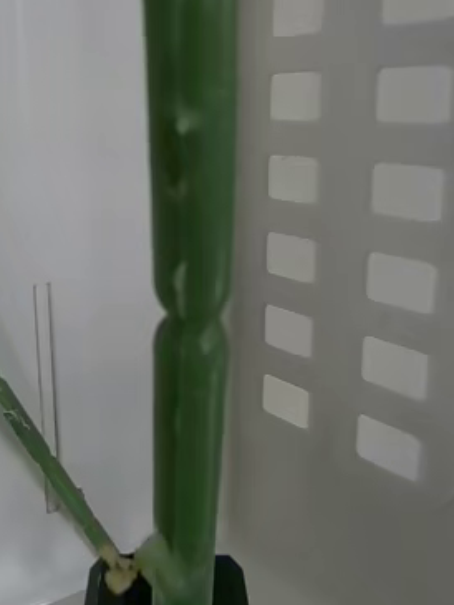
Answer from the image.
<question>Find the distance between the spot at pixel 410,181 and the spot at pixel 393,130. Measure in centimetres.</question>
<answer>Close to 1.4 centimetres.</answer>
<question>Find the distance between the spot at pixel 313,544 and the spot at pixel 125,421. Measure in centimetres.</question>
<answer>Close to 7.5 centimetres.</answer>
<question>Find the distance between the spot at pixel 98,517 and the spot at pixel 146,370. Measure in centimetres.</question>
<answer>Close to 5.0 centimetres.</answer>
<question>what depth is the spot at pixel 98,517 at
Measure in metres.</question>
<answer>Maybe 0.212 metres.</answer>
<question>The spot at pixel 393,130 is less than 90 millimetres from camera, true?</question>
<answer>nope</answer>
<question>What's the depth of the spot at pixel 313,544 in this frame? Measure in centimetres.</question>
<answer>About 22.5 centimetres from the camera.</answer>
